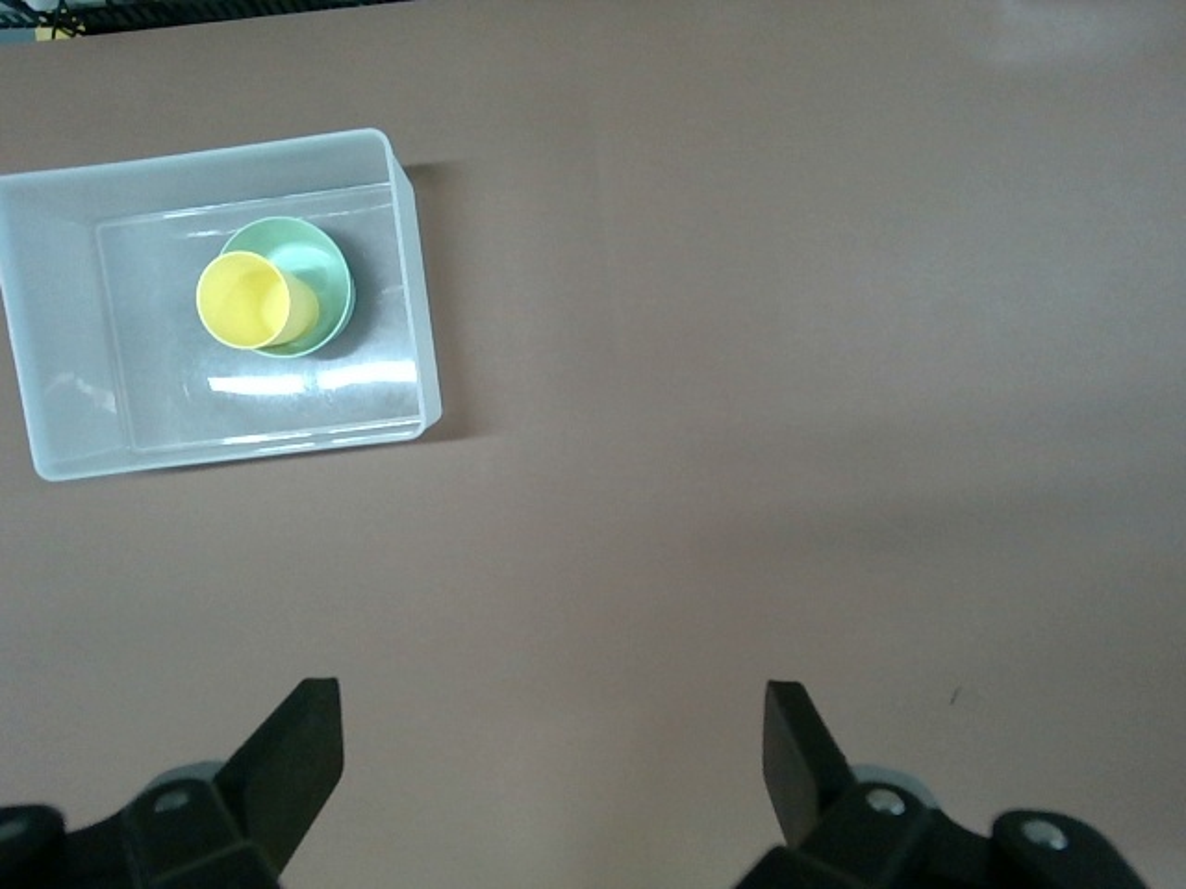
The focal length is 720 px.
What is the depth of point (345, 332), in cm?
65.7
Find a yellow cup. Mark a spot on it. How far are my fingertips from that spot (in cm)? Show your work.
Where the fingertips would meet: pixel (553, 723), depth ≈ 16.4 cm
Yellow cup: pixel (252, 306), depth ≈ 63.4 cm
Ahead = object depth - fingertip depth = 63.4 - 16.4 = 47.0 cm
Right of the fingertips ≈ -29.7 cm
Down from the fingertips ≈ -19.2 cm
Distance = √(ahead² + right² + down²) = √(47.0² + (-29.7)² + (-19.2)²) = 58.8 cm
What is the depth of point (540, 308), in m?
0.65
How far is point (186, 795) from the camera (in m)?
0.11
